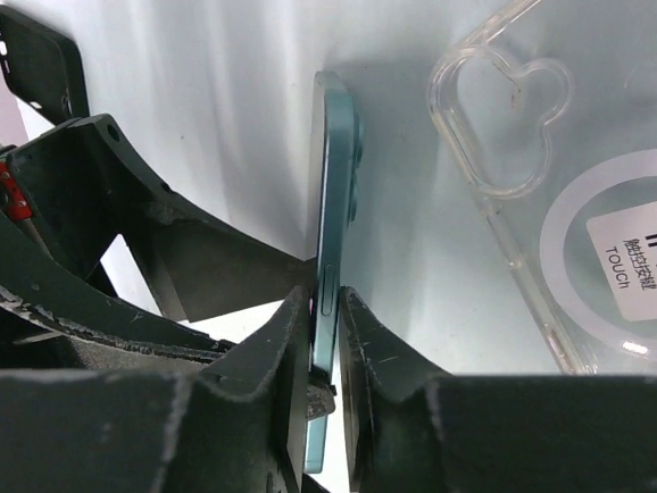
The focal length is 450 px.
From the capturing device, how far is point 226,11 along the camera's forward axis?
0.197 meters

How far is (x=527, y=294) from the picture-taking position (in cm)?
14.3

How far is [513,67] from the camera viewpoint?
0.124 m

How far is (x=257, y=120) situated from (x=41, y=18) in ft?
0.861

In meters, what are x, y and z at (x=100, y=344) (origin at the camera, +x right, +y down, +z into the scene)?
(-0.058, 0.025, 0.113)

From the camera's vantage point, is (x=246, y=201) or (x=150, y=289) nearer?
(x=150, y=289)

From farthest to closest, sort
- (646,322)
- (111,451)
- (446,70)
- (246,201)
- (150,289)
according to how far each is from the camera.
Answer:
(246,201) → (150,289) → (446,70) → (646,322) → (111,451)

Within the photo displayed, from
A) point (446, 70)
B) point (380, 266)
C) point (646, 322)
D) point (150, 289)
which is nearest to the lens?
point (646, 322)

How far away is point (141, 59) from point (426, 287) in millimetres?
215

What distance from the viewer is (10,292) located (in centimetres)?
10.1

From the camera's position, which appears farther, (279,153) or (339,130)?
(279,153)

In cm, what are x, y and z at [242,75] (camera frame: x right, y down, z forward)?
(-4.0, -7.9, 20.4)

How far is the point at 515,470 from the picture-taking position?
3.0 cm

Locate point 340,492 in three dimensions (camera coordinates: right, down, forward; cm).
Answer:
(0.7, 15.3, 27.4)

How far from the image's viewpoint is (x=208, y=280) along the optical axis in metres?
0.204

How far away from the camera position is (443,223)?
0.516 ft

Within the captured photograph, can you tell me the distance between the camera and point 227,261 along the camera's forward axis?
0.651 feet

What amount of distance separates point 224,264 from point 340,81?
0.094 meters

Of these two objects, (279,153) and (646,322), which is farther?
(279,153)

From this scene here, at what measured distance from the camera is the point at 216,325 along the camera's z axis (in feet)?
1.017

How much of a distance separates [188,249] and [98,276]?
39 millimetres

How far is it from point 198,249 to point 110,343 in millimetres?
86

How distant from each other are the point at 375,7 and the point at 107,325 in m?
0.129
